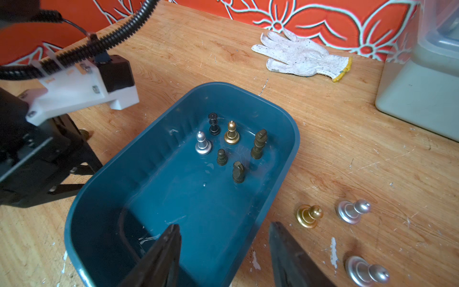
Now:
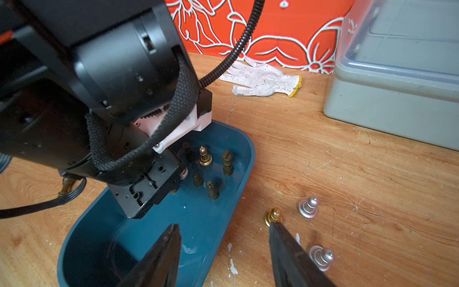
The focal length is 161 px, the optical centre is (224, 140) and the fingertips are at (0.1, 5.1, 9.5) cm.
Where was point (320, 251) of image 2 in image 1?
[366, 266]
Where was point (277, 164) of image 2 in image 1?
[313, 155]
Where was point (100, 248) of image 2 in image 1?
[110, 213]
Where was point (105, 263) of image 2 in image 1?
[115, 231]
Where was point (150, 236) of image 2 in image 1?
[164, 210]
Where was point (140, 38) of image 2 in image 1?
out of view
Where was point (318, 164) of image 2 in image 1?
[363, 163]
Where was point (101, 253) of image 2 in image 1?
[111, 219]
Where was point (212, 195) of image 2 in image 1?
[237, 178]
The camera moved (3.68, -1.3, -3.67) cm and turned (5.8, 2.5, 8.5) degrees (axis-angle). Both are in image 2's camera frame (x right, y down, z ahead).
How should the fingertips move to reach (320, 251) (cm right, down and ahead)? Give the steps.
Same point in image 1: (366, 266)
Lens distortion: small
With the camera's turn undone = (366, 266) rotated by (-5.8, -2.5, -8.5) degrees = (383, 265)
Shift in x = 383 - 320 = 63 px
Pixels from centre = 383 - 224 = 159 px
Depth = (focal length * move right - pixels from centre * move ahead) / shift = (161 * 3.68 - 159 * (-3.67)) / 63 = (592.48 - (-583.53)) / 63 = 1176.01 / 63 = 18.7 cm
Right of the camera: about 11.2 cm
Down from the camera: about 12.1 cm
Offset = (right, down, depth) - fingertips = (11.2, 12.1, 18.7) - (0.1, 5.1, 9.5) = (11.1, 7.0, 9.2) cm
Would the fingertips close on that exact spot? no
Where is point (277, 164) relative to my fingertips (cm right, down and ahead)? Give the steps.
Same point in image 1: (313, 155)
Lens distortion: small
With the camera's turn undone = (313, 155) rotated by (-5.8, -2.5, -8.5) degrees = (307, 158)
Shift in x = 307 - 277 = 30 px
Pixels from centre = 307 - 224 = 83 px
Depth = (focal length * move right - pixels from centre * move ahead) / shift = (161 * 3.68 - 83 * (-3.67)) / 30 = (592.48 - (-304.61)) / 30 = 897.09 / 30 = 29.9 cm
Right of the camera: about 9.8 cm
Down from the camera: about 4.3 cm
Offset = (right, down, depth) - fingertips = (9.8, 4.3, 29.9) - (0.1, 5.1, 9.5) = (9.7, -0.8, 20.4) cm
Would the fingertips close on that exact spot? no
